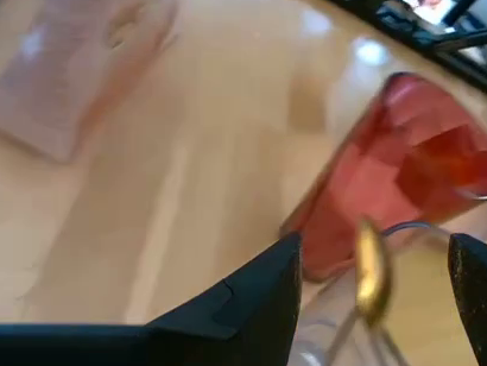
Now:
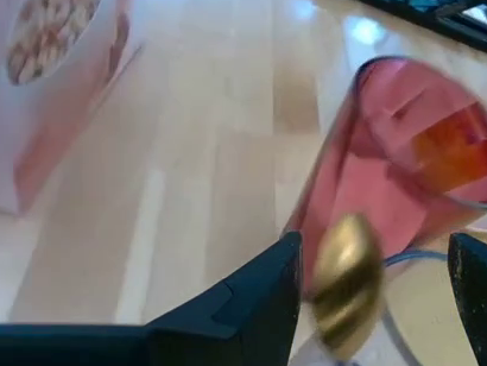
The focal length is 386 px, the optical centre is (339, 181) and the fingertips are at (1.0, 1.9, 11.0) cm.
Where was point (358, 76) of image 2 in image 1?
[387, 82]
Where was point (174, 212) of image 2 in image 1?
[195, 184]
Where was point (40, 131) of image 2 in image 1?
[103, 91]
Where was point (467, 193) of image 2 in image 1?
[461, 189]
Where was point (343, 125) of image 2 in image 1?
[368, 121]
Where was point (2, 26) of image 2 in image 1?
out of view
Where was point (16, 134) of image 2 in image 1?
[90, 89]
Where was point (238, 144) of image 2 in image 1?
[254, 133]
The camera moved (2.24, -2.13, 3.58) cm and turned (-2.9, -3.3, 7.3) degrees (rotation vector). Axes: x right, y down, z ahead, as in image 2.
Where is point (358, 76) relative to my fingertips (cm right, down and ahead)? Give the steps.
Same point in image 1: (387, 82)
Lens distortion: small
Without the rotation = (387, 82) rotated by (2.9, 3.3, -7.3) degrees = (396, 53)
Disparity in x = 396 − 358 = 38 px
Pixels from centre = 396 − 339 = 57 px
Depth = (focal length × move right − pixels from centre × move ahead) / disparity = (386 × 2.24 − 57 × 3.58) / 38 = (864.64 − 204.06) / 38 = 660.58 / 38 = 17.4 cm
Right of the camera = (x − centre x) × depth / focal length = (358 − 339) × 17.4 / 386 = 0.9 cm
Down from the camera = (y − centre y) × depth / focal length = (76 − 181) × 17.4 / 386 = -4.7 cm
Offset = (right, down, depth) − fingertips = (0.9, -4.7, 17.4) − (1.0, 1.9, 11.0) = (-0.1, -6.6, 6.4) cm
Is that point where the fingertips would close? no
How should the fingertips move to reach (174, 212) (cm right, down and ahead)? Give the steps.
Same point in image 1: (195, 184)
Lens distortion: small
Without the rotation = (195, 184) rotated by (2.9, 3.3, -7.3) degrees = (220, 181)
Disparity in x = 220 − 174 = 46 px
Pixels from centre = 220 − 339 = -119 px
Depth = (focal length × move right − pixels from centre × move ahead) / disparity = (386 × 2.24 − (-119) × 3.58) / 46 = (864.64 − (-426.02)) / 46 = 1290.66 / 46 = 28.1 cm
Right of the camera = (x − centre x) × depth / focal length = (174 − 339) × 28.1 / 386 = -12.0 cm
Down from the camera = (y − centre y) × depth / focal length = (212 − 181) × 28.1 / 386 = 2.3 cm
Offset = (right, down, depth) − fingertips = (-12.0, 2.3, 28.1) − (1.0, 1.9, 11.0) = (-13.0, 0.4, 17.1) cm
Is that point where the fingertips would close? no
